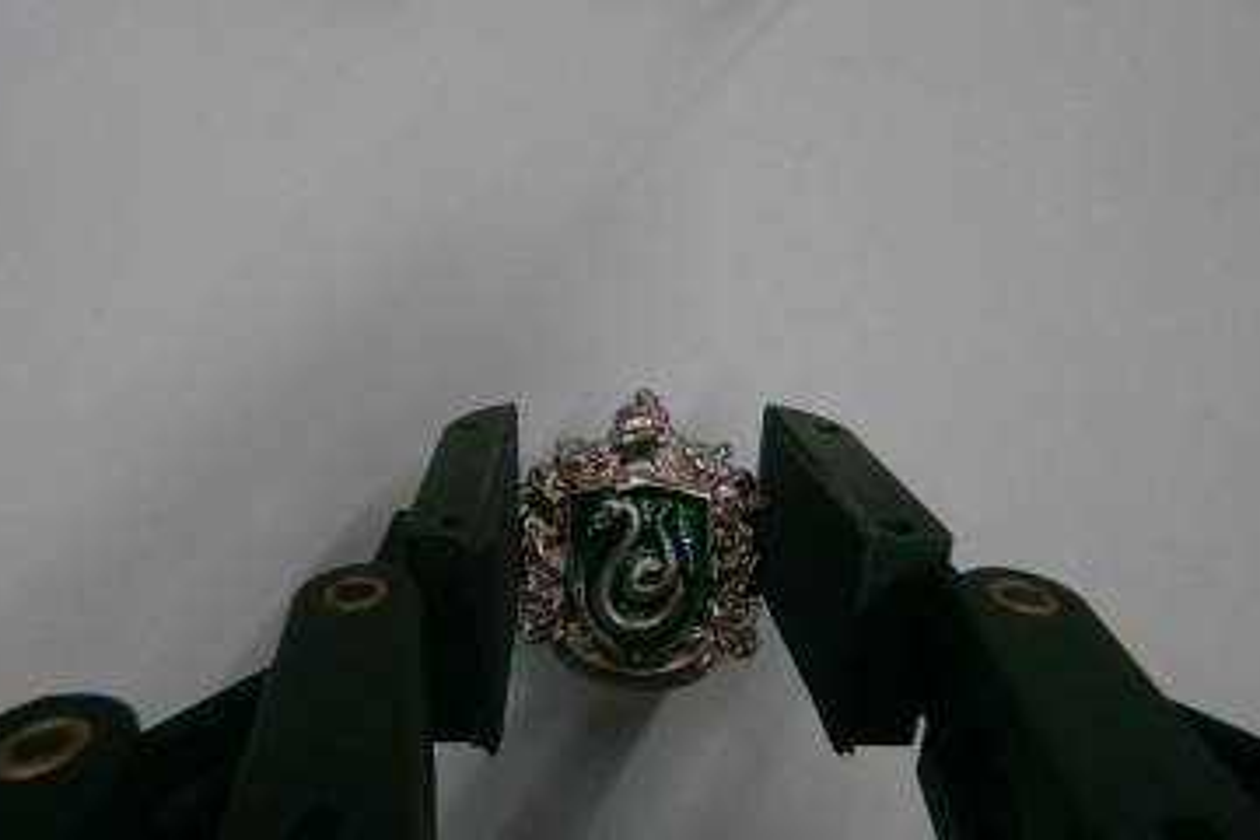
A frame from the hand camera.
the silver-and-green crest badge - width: 2.8 centimeters
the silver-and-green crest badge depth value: 8.8 centimeters
